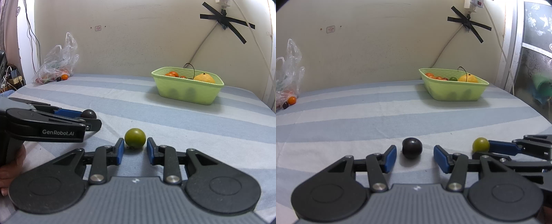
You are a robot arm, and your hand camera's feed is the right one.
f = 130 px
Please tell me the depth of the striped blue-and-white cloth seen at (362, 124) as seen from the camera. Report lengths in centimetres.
Estimated at 21 centimetres.
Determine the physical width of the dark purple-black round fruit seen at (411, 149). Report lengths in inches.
I'd say 1 inch.
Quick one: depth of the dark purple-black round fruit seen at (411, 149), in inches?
Approximately 6 inches.
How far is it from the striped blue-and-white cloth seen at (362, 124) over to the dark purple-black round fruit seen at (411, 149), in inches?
4 inches or so.
